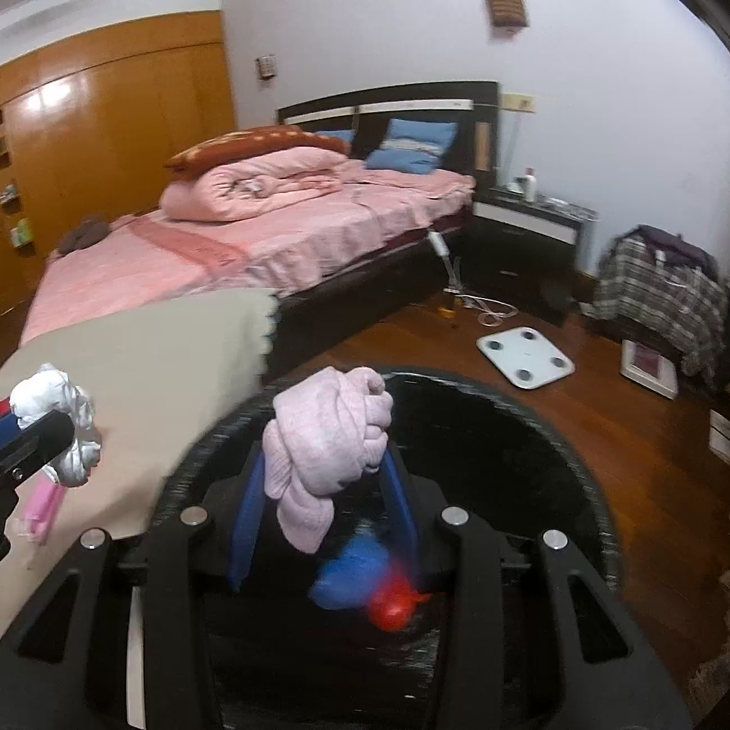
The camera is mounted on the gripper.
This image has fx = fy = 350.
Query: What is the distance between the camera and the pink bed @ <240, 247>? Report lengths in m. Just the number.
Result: 0.939
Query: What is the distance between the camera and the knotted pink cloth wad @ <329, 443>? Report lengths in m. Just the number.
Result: 0.099
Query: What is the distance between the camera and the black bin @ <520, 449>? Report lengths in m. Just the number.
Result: 0.256
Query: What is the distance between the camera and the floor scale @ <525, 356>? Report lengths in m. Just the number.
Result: 1.054
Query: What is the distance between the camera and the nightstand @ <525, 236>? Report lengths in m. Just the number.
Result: 1.115
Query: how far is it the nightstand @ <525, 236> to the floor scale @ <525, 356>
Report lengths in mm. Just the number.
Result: 489
